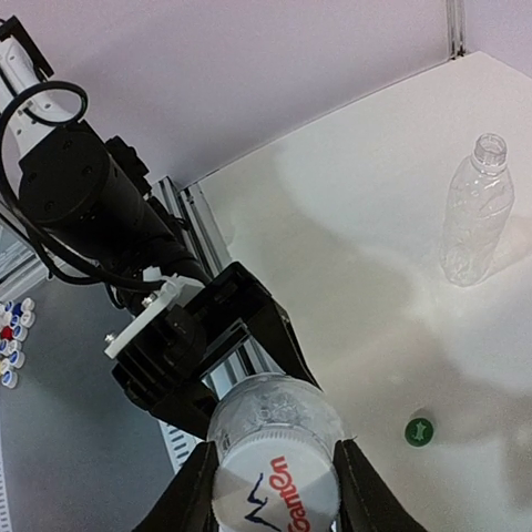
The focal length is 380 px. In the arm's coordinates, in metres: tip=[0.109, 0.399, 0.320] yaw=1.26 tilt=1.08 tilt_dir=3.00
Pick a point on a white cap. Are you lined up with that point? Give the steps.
White cap: pixel (275, 481)
Going straight down, the gripper lands at: (275, 459)
Offset right in the image ~ 0.005 m
Offset up in the image ~ -0.008 m
Image right, in the arm's axes = (cos(yaw), sin(yaw)) = (cos(1.26), sin(1.26)) = (0.306, 0.952)
Image up, in the arm's axes = (-sin(yaw), cos(yaw)) = (-0.952, 0.306)
Move = offset right * image right + offset up * image up = 0.005 * (0.306, 0.952) + (-0.008) * (-0.952, 0.306) = (0.009, 0.002) m
Goal = tip + move = (0.109, 0.399) + (0.009, 0.002) = (0.118, 0.401) m
Length of the move = sqrt(0.009**2 + 0.002**2) = 0.009 m
Lined up (within 0.02 m)? 0.009 < 0.02, so yes
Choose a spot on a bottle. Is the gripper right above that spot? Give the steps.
Bottle: pixel (480, 202)
Going straight down, the gripper lands at: (275, 459)
Offset right in the image ~ 0.143 m
Offset up in the image ~ 0.202 m
Image right, in the arm's axes = (cos(yaw), sin(yaw)) = (cos(1.26), sin(1.26)) = (0.306, 0.952)
Image up, in the arm's axes = (-sin(yaw), cos(yaw)) = (-0.952, 0.306)
Move = offset right * image right + offset up * image up = 0.143 * (0.306, 0.952) + 0.202 * (-0.952, 0.306) = (-0.149, 0.198) m
Goal = tip + move = (0.109, 0.399) + (-0.149, 0.198) = (-0.040, 0.597) m
Length of the move = sqrt((-0.149)**2 + 0.198**2) = 0.248 m
Lined up (within 0.02 m)? 0.248 >= 0.02, so no
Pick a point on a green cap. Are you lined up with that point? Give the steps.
Green cap: pixel (420, 429)
Going straight down, the gripper lands at: (275, 459)
Offset right in the image ~ 0.058 m
Offset up in the image ~ 0.048 m
Image right, in the arm's axes = (cos(yaw), sin(yaw)) = (cos(1.26), sin(1.26)) = (0.306, 0.952)
Image up, in the arm's axes = (-sin(yaw), cos(yaw)) = (-0.952, 0.306)
Move = offset right * image right + offset up * image up = 0.058 * (0.306, 0.952) + 0.048 * (-0.952, 0.306) = (-0.028, 0.070) m
Goal = tip + move = (0.109, 0.399) + (-0.028, 0.070) = (0.081, 0.469) m
Length of the move = sqrt((-0.028)**2 + 0.070**2) = 0.075 m
Lined up (within 0.02 m)? 0.075 >= 0.02, so no
